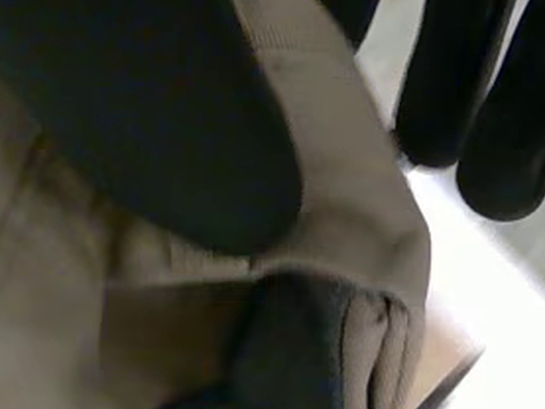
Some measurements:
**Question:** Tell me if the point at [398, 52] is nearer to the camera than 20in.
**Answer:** no

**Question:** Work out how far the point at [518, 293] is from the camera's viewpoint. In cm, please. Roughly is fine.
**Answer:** 55cm

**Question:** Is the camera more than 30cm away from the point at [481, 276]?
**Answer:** yes

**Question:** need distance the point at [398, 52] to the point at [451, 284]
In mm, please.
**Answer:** 309mm

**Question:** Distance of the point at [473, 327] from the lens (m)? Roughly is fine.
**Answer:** 0.44m

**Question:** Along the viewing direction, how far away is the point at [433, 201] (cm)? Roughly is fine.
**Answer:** 60cm

